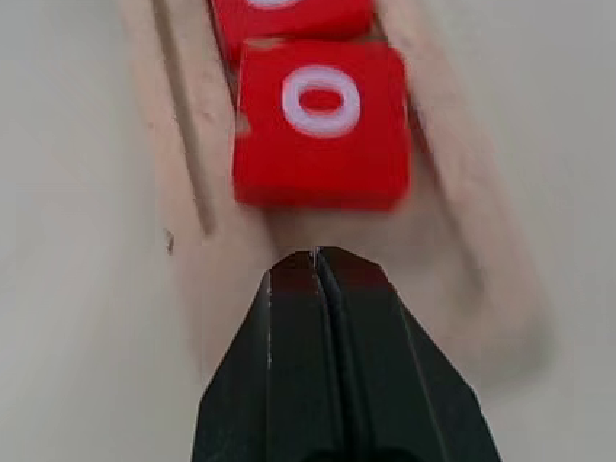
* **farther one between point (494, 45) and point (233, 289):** point (494, 45)
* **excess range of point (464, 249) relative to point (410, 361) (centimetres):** 3.9
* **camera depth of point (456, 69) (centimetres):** 12.0
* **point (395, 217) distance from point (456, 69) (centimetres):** 3.7
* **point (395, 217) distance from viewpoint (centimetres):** 10.9
